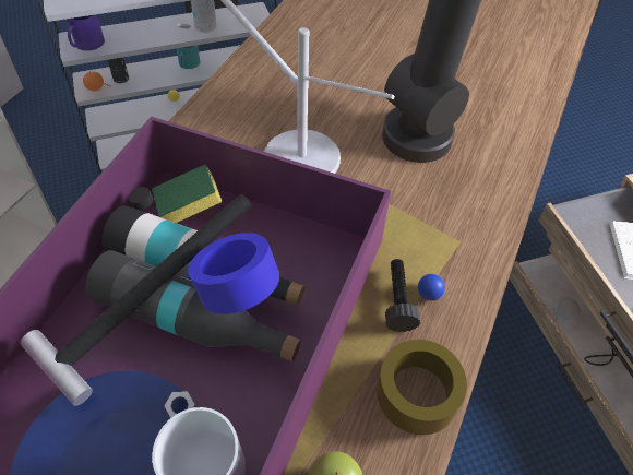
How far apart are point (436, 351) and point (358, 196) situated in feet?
0.818

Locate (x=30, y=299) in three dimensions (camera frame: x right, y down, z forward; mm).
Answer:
(-382, 82, 804)

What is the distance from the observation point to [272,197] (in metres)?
0.976

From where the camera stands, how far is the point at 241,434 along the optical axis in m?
0.770

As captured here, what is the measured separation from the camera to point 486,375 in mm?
1783

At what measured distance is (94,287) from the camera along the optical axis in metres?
0.823

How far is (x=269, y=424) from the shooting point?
30.64 inches

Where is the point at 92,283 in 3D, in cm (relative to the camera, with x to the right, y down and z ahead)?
(-30.6, 6.2, 82.3)

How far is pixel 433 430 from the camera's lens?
2.535 ft

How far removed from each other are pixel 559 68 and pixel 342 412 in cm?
87.8

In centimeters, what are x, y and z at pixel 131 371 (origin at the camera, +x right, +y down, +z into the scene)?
(-24.2, 17.5, 79.5)

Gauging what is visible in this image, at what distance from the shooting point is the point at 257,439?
766 mm

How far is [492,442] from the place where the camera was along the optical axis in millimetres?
1664

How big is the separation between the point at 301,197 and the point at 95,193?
0.306 meters

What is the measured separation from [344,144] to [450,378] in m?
0.482

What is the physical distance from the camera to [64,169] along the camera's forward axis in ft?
7.310
